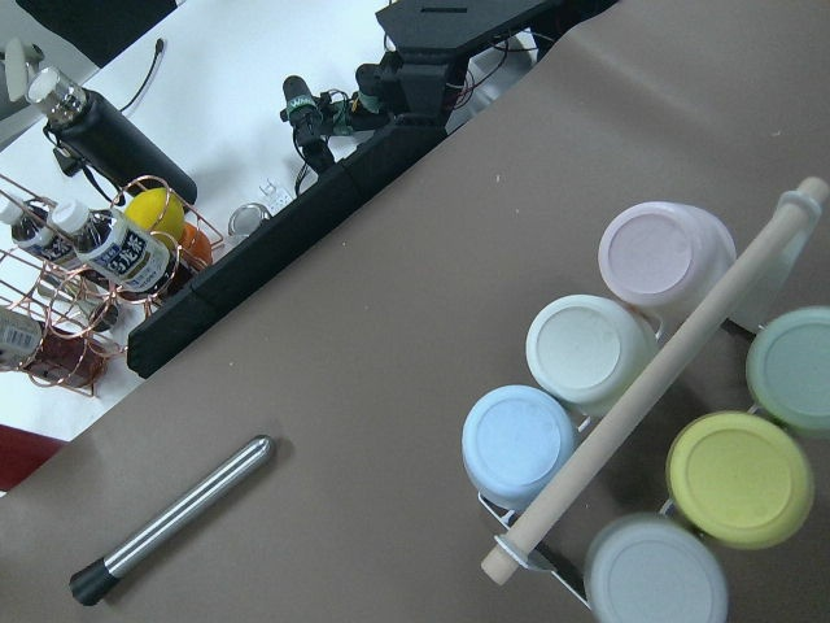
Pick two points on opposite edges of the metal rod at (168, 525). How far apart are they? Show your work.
Actual span ≈ 20.9 cm
Edge pixels: (74, 597), (274, 445)
Apparent span = √((274 − 74)² + (597 − 445)²) = 251 px
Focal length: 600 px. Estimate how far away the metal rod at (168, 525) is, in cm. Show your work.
Distance = focal length × actual span ÷ apparent span = 600 × 20.9 ÷ 251 = 50.0 cm
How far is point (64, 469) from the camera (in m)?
0.595
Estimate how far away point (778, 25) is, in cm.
54.0
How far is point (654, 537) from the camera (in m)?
0.276
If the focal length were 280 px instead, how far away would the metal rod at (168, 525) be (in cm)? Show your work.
Distance = focal length × actual span ÷ apparent span = 280 × 20.9 ÷ 251 = 23.3 cm
